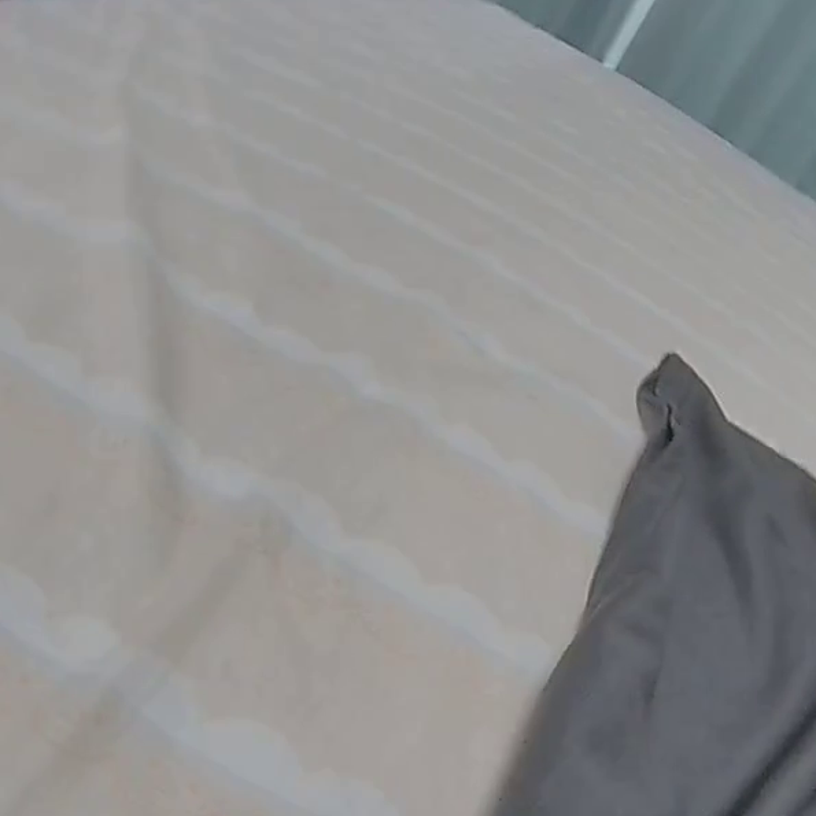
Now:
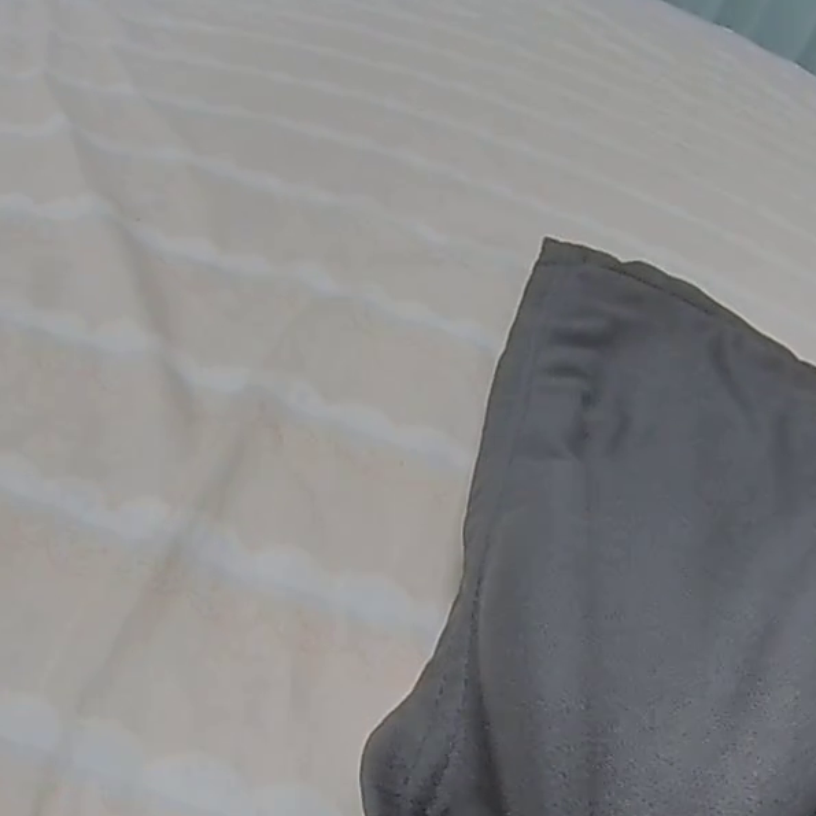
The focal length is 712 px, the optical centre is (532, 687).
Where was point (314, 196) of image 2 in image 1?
[379, 283]
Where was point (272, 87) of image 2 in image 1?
[359, 155]
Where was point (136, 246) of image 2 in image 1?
[164, 292]
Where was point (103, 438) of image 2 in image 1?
[59, 523]
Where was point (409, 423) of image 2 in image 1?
[437, 580]
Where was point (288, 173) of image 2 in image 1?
[356, 250]
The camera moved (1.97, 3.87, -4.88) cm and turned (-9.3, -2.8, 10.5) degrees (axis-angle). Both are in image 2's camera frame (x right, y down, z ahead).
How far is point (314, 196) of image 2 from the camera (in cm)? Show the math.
Same point in image 1: (379, 283)
Lens distortion: too large to triangulate
Depth ≈ 31.9 cm
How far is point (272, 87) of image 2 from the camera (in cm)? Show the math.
Same point in image 1: (359, 155)
Lens distortion: too large to triangulate
Depth ≈ 36.6 cm
